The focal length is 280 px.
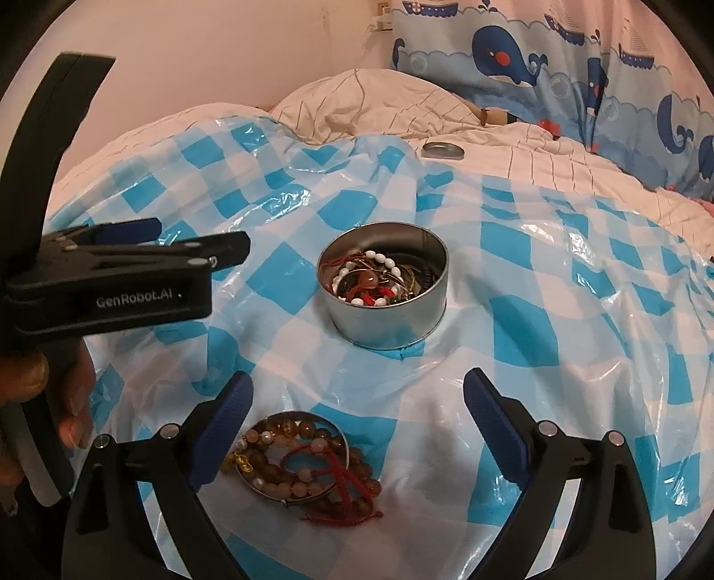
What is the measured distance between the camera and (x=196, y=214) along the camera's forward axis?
0.32m

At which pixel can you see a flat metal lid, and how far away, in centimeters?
[442,149], 56.3 centimeters

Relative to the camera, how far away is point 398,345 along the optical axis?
20.0 cm

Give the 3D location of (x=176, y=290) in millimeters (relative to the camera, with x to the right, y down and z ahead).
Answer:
(-59, -3, 75)

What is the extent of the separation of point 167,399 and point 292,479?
101 millimetres

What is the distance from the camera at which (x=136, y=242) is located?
15.3 centimetres

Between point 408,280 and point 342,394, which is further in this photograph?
point 408,280

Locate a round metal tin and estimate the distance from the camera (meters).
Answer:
[388, 330], 0.187 meters

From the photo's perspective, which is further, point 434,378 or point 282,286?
point 282,286

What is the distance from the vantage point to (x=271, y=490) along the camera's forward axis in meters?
0.12

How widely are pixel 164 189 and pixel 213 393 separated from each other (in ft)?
0.97

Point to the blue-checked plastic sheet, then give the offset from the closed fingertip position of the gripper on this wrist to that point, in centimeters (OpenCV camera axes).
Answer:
(558,267), offset (19.9, -6.8, 9.2)

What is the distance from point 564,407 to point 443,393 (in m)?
0.09

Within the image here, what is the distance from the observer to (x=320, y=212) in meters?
0.29

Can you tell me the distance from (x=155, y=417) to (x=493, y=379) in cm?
22.8

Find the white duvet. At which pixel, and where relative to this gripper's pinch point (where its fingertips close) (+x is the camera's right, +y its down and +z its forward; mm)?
[357, 107], offset (-4, -593, 526)

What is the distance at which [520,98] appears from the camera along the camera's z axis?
635 mm

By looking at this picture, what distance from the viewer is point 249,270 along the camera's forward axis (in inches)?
9.25

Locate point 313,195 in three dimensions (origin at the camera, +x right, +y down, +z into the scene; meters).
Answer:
(-0.054, -0.127, 0.317)

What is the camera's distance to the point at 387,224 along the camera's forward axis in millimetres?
235

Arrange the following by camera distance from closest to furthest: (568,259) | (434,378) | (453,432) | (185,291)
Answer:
(185,291) < (453,432) < (434,378) < (568,259)
